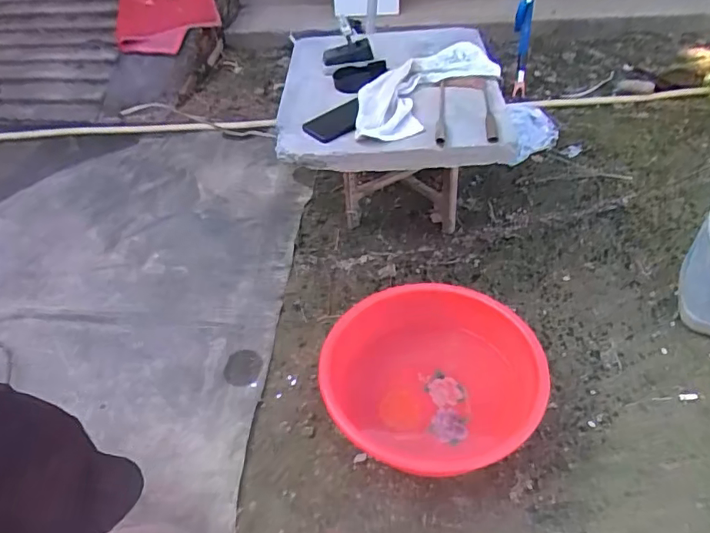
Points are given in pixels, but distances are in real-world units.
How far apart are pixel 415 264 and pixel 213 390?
1.695 ft

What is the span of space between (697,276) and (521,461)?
462 millimetres

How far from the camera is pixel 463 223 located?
4.285ft

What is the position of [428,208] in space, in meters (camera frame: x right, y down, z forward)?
(0.179, -0.143, 1.331)

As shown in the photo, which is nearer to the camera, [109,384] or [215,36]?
[109,384]

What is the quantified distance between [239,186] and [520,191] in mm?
763

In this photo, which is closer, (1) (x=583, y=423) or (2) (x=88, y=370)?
(1) (x=583, y=423)

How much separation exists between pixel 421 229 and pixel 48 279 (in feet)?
2.941

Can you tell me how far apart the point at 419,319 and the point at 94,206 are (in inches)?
40.51

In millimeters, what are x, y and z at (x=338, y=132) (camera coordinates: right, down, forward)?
(-30, -251, 1014)

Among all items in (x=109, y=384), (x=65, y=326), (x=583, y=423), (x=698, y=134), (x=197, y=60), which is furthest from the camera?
(x=197, y=60)

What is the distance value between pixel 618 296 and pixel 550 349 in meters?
0.203

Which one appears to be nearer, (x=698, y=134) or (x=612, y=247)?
(x=612, y=247)

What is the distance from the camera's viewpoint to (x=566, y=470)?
88.6 cm

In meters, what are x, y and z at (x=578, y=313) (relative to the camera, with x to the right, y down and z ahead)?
(0.455, 0.095, 1.103)

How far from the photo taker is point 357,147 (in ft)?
3.320

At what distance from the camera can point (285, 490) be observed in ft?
2.943

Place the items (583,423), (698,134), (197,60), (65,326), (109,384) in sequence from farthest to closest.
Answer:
1. (197,60)
2. (698,134)
3. (65,326)
4. (109,384)
5. (583,423)

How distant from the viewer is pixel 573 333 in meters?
1.075

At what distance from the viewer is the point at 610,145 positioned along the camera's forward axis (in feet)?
4.761

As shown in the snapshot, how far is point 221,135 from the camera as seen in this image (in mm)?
1705

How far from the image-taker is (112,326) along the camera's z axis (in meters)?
1.177

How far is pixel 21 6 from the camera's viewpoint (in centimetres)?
234.9
